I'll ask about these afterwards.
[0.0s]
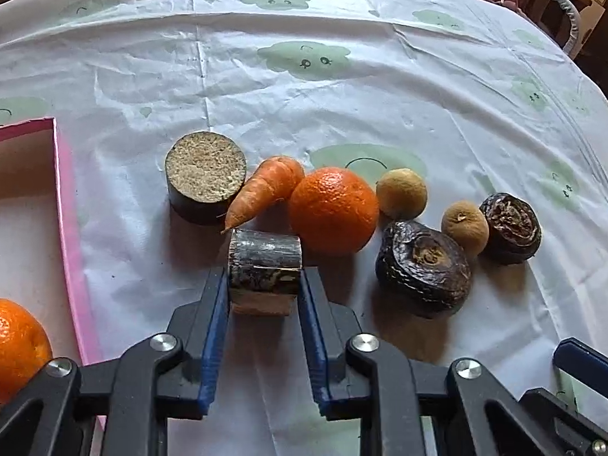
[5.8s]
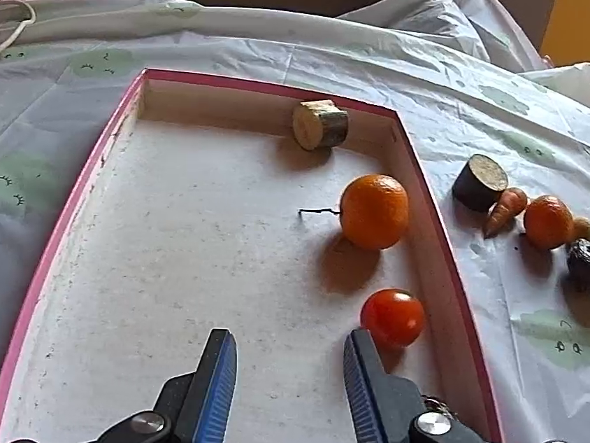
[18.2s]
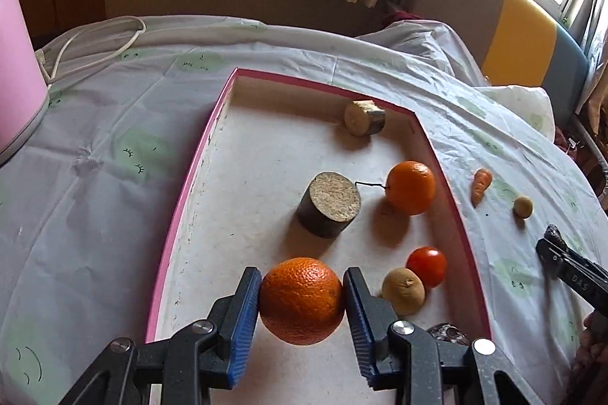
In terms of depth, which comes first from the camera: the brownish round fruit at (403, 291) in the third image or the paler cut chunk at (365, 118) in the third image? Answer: brownish round fruit
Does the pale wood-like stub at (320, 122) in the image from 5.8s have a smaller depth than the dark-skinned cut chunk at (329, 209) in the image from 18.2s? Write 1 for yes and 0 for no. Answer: 0
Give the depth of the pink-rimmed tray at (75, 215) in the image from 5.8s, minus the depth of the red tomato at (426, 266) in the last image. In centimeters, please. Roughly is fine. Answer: 3
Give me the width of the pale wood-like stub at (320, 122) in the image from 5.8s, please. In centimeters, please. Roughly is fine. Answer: 4
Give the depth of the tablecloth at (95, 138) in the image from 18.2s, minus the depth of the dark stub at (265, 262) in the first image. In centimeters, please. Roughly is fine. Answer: 7
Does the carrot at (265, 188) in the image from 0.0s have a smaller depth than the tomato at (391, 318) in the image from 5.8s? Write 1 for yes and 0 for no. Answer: 1
